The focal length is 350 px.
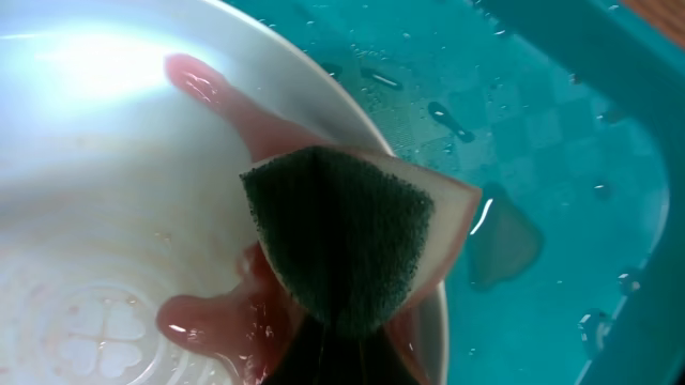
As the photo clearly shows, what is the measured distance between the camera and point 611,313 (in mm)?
121

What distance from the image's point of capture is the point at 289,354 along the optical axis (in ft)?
0.210

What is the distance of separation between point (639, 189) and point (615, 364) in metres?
0.062

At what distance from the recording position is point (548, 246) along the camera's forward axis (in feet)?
0.381

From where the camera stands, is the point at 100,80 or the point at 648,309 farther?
the point at 648,309

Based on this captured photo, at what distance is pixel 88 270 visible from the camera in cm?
9.6

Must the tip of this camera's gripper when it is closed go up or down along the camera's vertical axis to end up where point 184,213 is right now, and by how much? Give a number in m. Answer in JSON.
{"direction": "up", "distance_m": 0.028}

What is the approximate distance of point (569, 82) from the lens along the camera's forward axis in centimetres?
11.4

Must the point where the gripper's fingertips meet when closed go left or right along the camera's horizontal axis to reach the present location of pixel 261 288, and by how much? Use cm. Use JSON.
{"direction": "left", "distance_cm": 2.3}

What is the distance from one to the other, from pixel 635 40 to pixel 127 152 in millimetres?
153

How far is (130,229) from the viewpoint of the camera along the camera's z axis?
97 millimetres

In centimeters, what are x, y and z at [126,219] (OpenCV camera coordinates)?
(-6.0, 0.8, 9.7)

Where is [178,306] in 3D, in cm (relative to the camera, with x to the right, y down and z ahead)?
(-4.7, 3.3, 10.0)

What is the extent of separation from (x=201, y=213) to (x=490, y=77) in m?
0.098

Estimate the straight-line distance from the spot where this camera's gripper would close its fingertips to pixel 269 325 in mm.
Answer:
23

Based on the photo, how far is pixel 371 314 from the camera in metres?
0.073

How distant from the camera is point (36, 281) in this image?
0.095m

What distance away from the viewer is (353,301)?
0.241ft

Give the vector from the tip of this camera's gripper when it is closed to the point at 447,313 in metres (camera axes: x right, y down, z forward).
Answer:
(0.035, 0.005, 0.016)

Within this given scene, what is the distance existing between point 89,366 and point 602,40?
0.181 m

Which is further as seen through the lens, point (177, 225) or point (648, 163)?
point (648, 163)

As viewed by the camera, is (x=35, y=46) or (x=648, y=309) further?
(x=648, y=309)

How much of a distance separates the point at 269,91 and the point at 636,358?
5.91 inches

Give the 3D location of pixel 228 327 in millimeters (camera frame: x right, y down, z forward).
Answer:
(-33, 40, 102)
